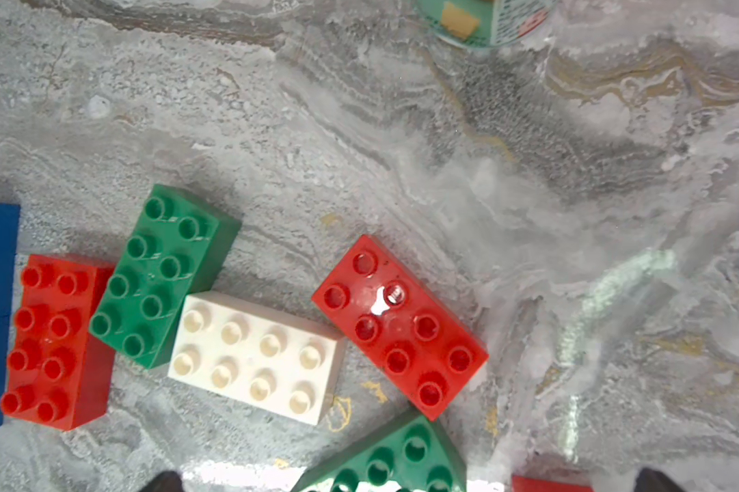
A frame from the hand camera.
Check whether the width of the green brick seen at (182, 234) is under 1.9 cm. no
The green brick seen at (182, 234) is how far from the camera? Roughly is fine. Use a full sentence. The camera sees the green brick seen at (182, 234) at a depth of 18 cm.
